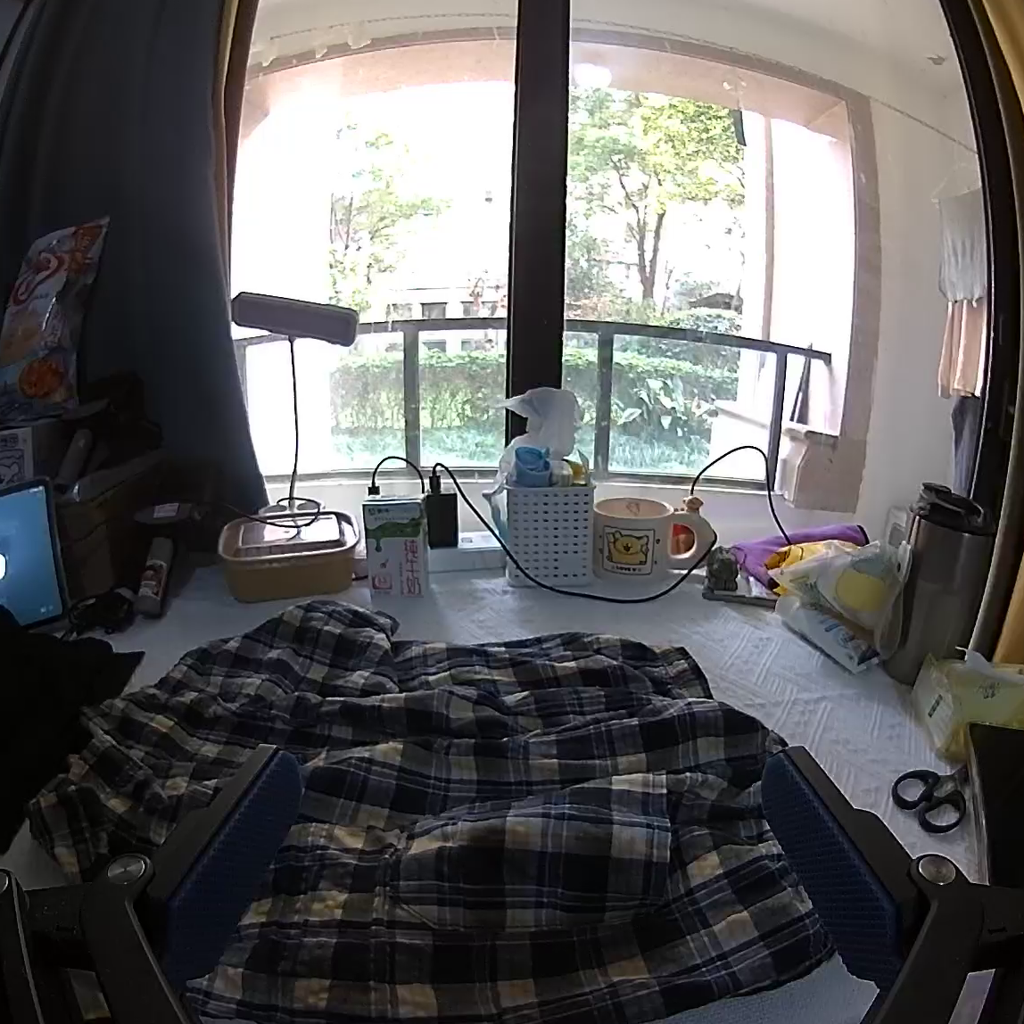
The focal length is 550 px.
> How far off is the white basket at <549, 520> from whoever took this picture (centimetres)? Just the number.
58.3
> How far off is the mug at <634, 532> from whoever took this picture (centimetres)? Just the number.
59.3
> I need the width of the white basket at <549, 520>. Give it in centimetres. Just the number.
9.1
